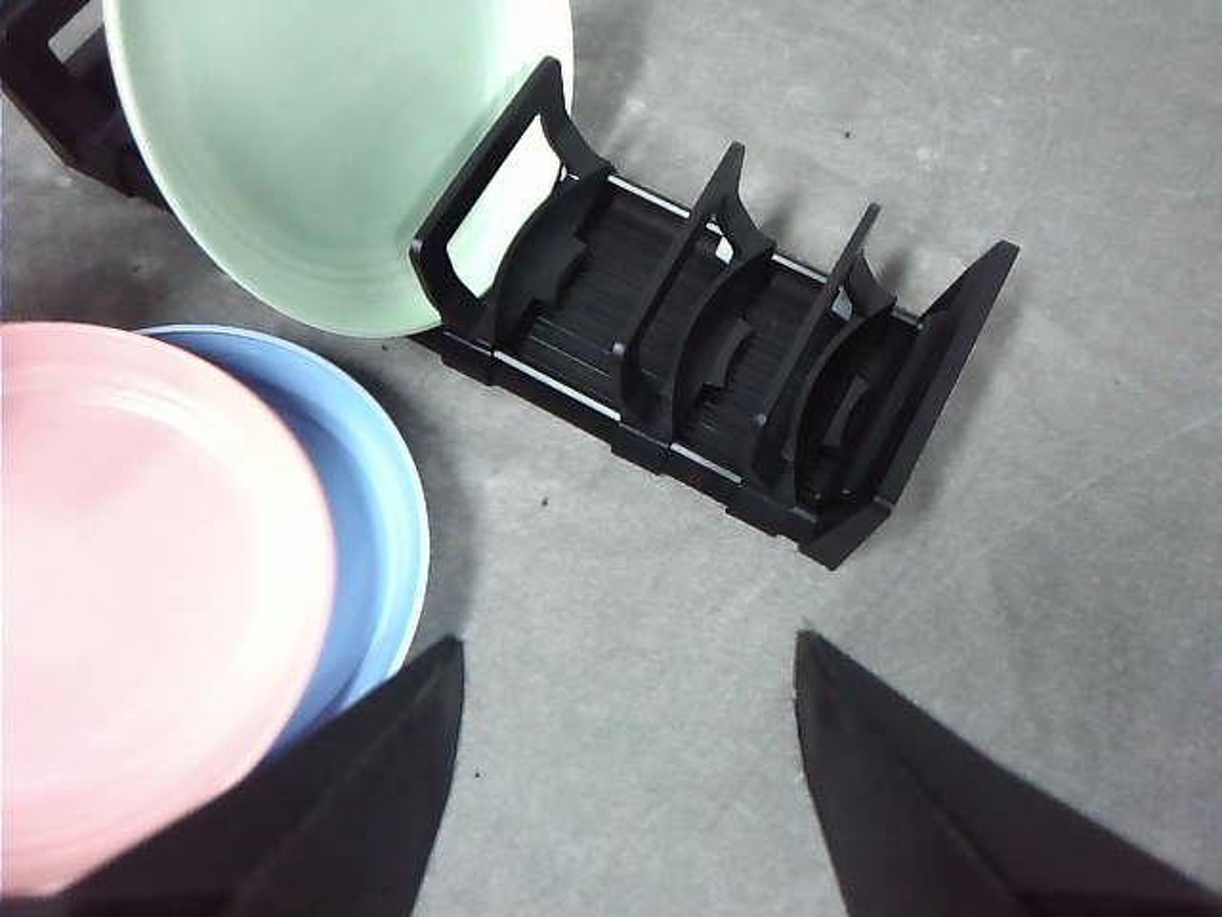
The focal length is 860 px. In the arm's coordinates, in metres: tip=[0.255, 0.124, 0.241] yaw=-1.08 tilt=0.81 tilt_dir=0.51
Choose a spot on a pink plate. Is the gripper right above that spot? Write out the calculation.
Pink plate: at (136, 595)
Going straight down, the gripper lands at: (636, 786)
Error right in the image ≈ -0.186 m
Error up in the image ≈ 0.064 m
Image right, in the arm's axes = (cos(yaw), sin(yaw)) = (cos(-1.08), sin(-1.08)) = (0.471, -0.882)
Image up, in the arm's axes = (-sin(yaw), cos(yaw)) = (0.882, 0.471)
Move = error right × image right + error up × image up = -0.186 × (0.471, -0.882) + 0.064 × (0.882, 0.471) = (-0.031, 0.194) m
Target = tip + move = (0.255, 0.124) + (-0.031, 0.194) = (0.224, 0.318) m
Length of the move = √((-0.031)² + 0.194²) = 0.196 m
Lined up (within 0.02 m)? 0.196 ≥ 0.02, so no
